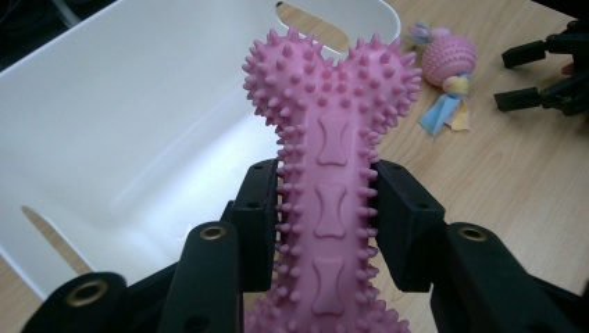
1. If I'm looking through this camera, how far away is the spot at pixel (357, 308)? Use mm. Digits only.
72
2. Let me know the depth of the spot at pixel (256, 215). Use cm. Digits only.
7.1
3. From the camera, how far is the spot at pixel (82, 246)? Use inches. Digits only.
8.1
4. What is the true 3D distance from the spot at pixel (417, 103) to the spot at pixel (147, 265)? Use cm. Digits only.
33.3
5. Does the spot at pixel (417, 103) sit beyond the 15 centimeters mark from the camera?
Yes
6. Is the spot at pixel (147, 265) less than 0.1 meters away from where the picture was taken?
No
